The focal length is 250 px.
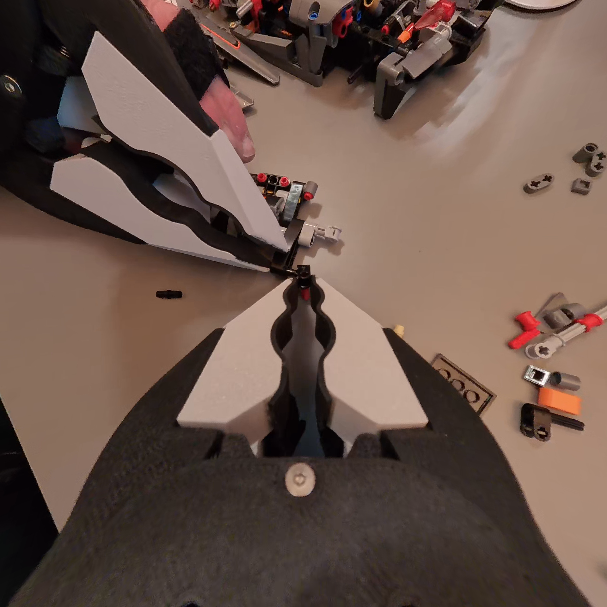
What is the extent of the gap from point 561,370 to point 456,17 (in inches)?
9.02

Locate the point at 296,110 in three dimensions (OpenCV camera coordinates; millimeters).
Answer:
(-6, -151, 199)

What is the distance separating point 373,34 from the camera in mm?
171

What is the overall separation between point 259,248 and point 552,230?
170 millimetres

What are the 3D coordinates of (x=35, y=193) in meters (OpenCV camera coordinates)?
(-0.116, -0.048, 0.111)

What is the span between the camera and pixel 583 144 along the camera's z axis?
0.158 m

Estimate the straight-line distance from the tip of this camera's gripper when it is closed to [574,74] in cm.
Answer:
23.0

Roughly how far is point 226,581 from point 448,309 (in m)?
0.147

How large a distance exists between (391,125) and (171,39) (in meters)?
0.145

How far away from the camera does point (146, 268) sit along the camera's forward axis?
181 millimetres

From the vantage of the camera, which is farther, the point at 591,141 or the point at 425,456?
the point at 591,141

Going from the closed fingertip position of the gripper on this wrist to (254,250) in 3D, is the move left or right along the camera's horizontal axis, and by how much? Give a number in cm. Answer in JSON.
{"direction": "left", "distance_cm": 2.8}

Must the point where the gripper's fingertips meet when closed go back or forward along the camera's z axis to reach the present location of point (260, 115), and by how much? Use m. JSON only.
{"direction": "forward", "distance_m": 0.051}

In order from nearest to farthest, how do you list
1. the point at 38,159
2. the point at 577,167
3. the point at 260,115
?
the point at 38,159
the point at 577,167
the point at 260,115

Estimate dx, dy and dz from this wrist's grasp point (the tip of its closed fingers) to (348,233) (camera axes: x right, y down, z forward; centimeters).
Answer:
(2.9, -3.1, 1.3)

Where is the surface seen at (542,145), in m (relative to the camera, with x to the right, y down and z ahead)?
(0.152, -0.100, 0.162)

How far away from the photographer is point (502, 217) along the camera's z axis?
0.505 feet

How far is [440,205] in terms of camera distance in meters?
0.161

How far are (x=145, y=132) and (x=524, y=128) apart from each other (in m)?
0.222

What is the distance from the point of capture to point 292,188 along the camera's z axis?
0.162 meters

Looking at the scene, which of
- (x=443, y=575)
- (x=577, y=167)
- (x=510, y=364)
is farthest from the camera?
(x=577, y=167)

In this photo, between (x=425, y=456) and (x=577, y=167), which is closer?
(x=425, y=456)

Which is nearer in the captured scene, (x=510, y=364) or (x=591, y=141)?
(x=510, y=364)

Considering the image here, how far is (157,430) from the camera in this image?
2.41 inches

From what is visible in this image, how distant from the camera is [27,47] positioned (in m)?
0.080

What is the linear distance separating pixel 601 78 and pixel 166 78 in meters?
0.266

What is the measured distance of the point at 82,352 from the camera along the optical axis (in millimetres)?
170
